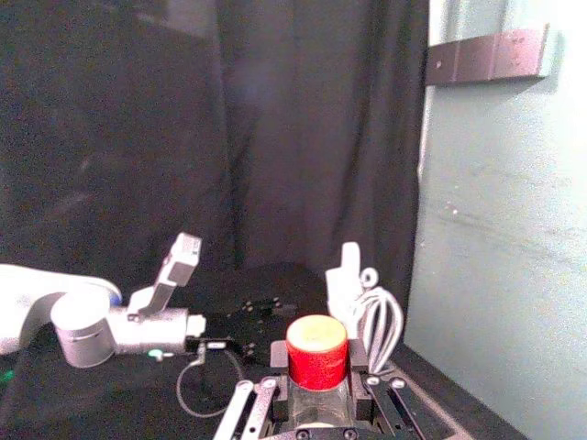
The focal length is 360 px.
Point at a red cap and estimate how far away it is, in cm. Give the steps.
Location: (316, 343)
Edge pixels: (316, 315), (316, 390)
Size in pixels = 390 - 315 = 75 px
True size ~ 3.3 cm
Depth = focal length * true size / size in pixels = 360 * 3.3 / 75 = 15.8 cm
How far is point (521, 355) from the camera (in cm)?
75.8
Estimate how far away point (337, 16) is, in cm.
81.0
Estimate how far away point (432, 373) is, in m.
0.585
